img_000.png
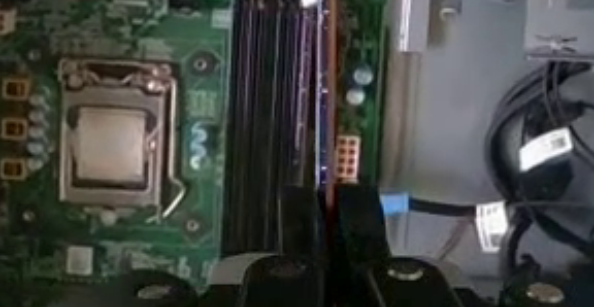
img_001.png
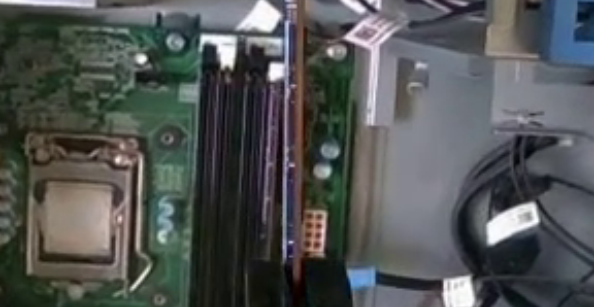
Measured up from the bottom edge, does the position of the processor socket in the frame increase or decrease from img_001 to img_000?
increase

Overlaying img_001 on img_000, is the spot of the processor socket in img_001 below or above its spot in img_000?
below

